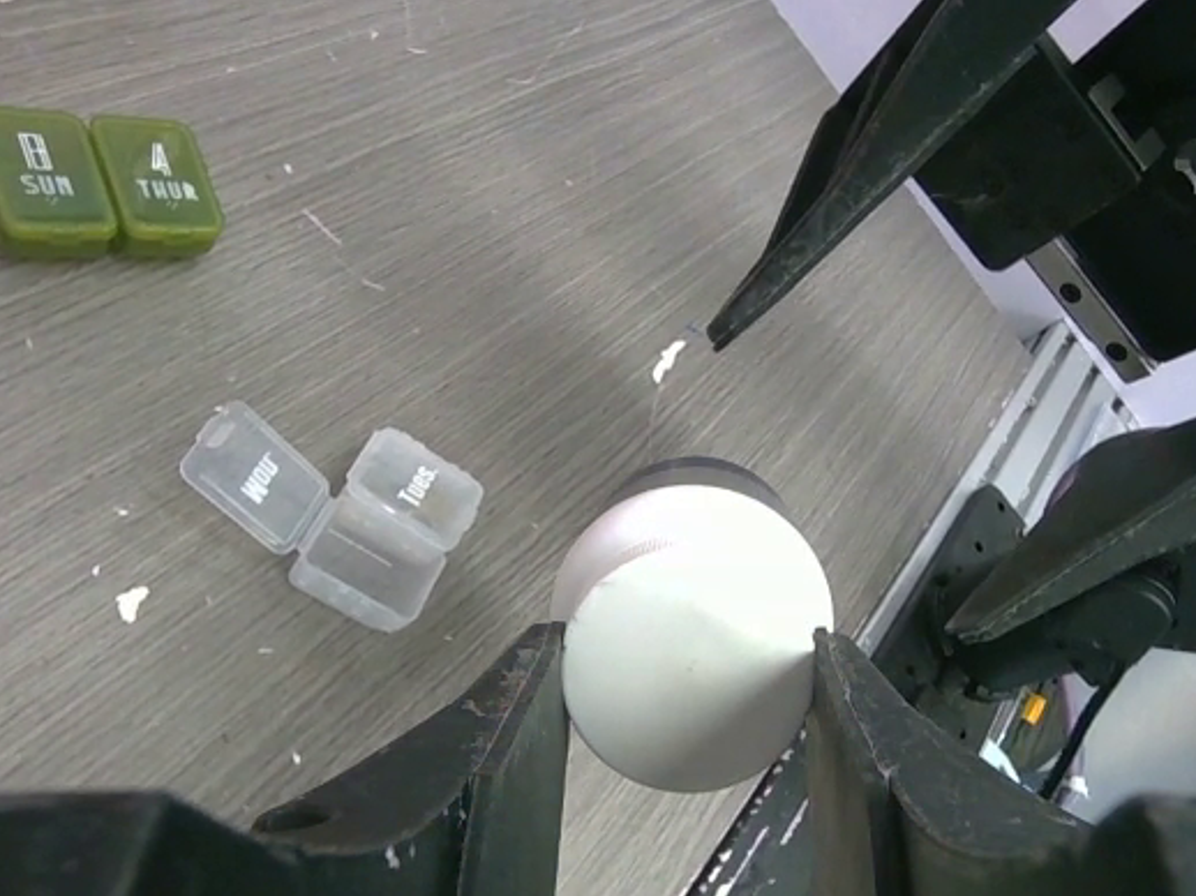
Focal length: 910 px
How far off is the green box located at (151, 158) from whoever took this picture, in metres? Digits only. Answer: 0.271
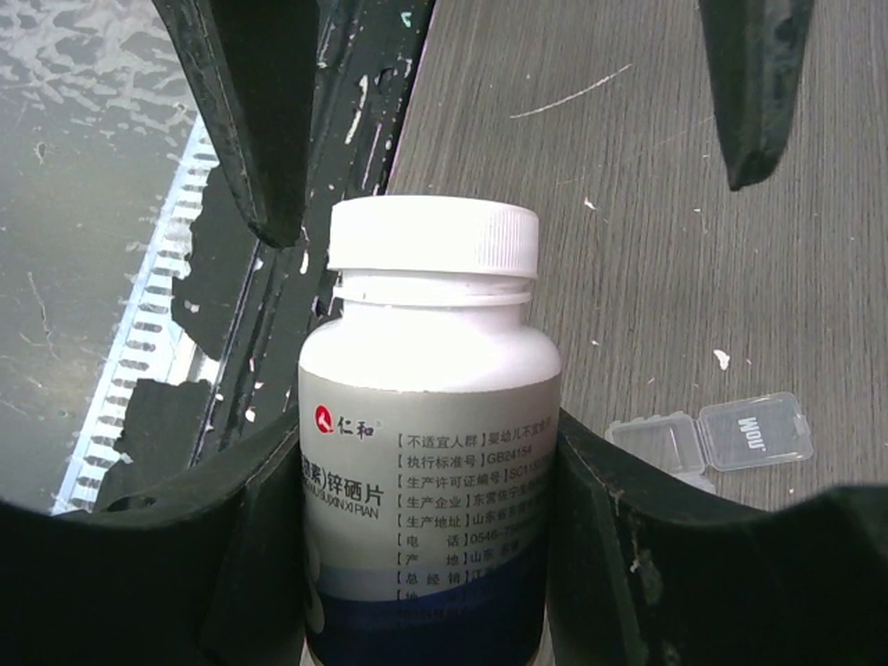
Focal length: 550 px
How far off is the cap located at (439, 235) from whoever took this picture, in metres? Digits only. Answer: 0.086
